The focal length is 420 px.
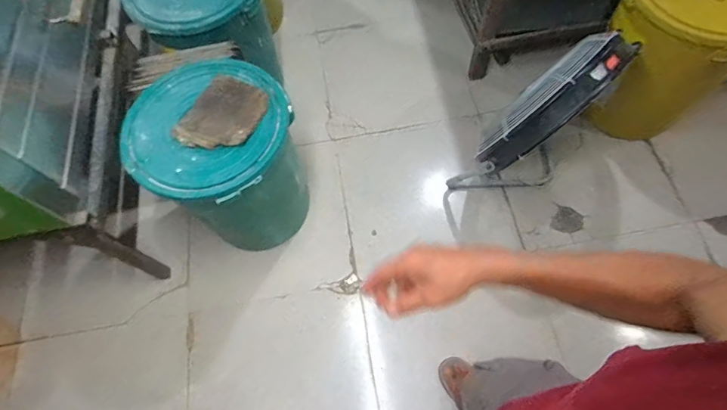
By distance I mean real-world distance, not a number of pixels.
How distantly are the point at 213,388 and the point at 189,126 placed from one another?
81.4 centimetres

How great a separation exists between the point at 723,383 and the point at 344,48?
195.5cm

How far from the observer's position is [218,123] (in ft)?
3.673

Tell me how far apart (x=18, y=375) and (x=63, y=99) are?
94.4 centimetres

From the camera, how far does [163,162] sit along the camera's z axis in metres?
1.093

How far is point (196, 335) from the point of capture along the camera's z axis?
1.416m

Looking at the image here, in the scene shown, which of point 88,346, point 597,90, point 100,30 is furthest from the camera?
point 88,346

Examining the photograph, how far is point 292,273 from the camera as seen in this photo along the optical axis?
1.474m

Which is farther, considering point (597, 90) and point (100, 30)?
point (100, 30)

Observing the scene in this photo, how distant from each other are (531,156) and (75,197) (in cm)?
145.5

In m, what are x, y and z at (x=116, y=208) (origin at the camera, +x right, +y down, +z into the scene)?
(-0.911, 0.013, 1.566)

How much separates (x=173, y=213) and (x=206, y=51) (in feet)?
1.939

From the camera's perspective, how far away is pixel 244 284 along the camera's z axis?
4.854 ft

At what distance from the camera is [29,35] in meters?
1.043

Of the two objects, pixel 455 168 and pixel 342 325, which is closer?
pixel 342 325

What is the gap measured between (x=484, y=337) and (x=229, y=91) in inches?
41.13

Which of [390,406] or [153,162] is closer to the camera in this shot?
[153,162]

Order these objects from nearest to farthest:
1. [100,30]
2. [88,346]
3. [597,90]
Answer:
1. [597,90]
2. [100,30]
3. [88,346]

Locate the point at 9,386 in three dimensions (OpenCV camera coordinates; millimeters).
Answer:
(-1144, 587, 1370)

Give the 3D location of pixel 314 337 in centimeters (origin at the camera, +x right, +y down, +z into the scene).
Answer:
(-16.0, 43.5, 139.2)

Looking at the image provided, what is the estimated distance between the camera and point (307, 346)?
4.535 feet

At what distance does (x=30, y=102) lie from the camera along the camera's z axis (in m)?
1.004

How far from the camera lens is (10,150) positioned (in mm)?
922
